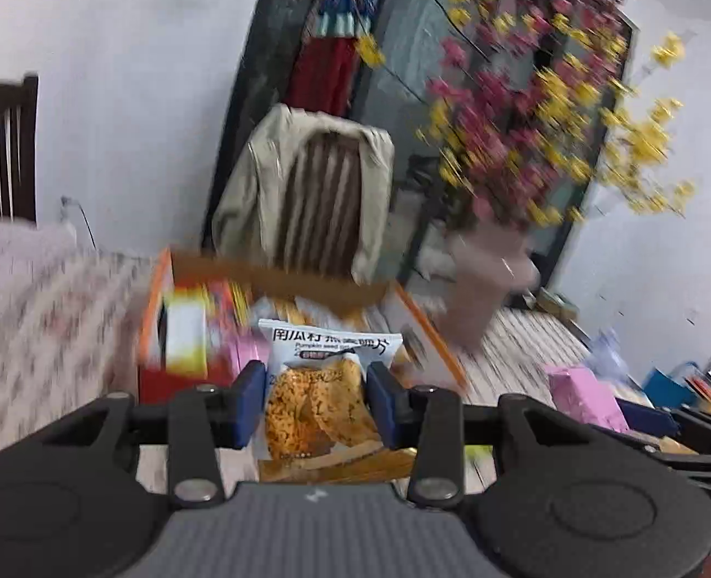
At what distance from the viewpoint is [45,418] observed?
0.27m

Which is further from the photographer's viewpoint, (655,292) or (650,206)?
(655,292)

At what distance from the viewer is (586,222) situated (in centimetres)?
252.5

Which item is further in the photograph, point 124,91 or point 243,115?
point 243,115

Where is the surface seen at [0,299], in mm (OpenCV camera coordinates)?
(-402, 18, 340)

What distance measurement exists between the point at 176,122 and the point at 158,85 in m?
0.19

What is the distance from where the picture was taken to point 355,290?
1.913 feet

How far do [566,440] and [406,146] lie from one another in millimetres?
2399

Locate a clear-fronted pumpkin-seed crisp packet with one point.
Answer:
(324,389)

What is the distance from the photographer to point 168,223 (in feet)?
5.68

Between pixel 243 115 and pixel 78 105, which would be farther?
pixel 243 115

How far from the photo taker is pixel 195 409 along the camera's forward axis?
0.08m

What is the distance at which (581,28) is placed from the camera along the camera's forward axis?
1.453 ft

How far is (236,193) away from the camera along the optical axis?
46.64 inches

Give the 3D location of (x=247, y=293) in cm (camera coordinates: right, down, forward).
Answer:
(-13.5, 0.6, 50.5)

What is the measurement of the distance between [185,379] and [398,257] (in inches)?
84.12

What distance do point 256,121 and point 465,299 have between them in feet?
4.81

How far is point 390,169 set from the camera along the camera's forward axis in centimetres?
133.9
